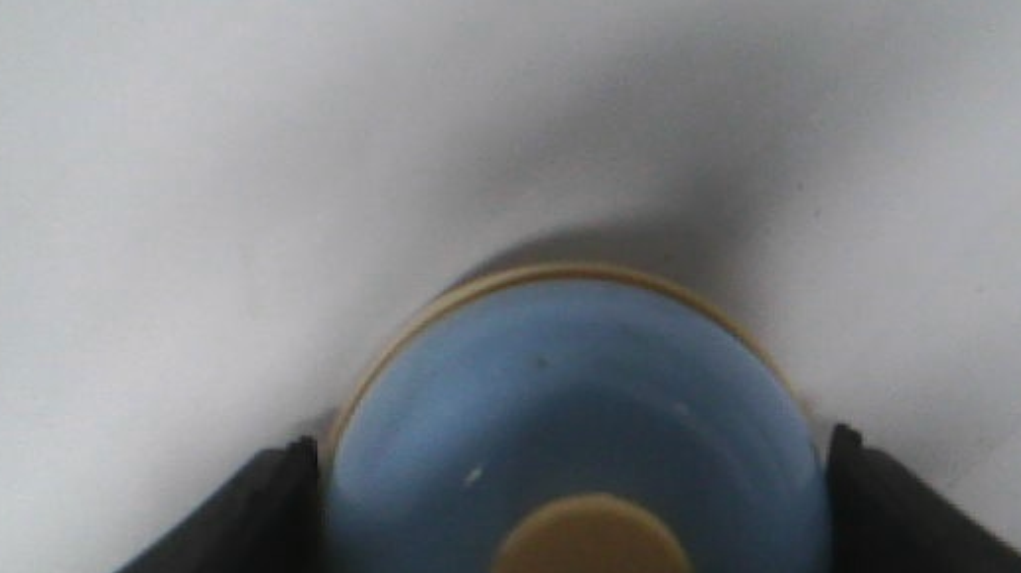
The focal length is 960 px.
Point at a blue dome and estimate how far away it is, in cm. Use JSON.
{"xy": [550, 384], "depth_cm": 9.8}
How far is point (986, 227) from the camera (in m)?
0.137
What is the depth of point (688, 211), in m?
0.136
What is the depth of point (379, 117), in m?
0.133
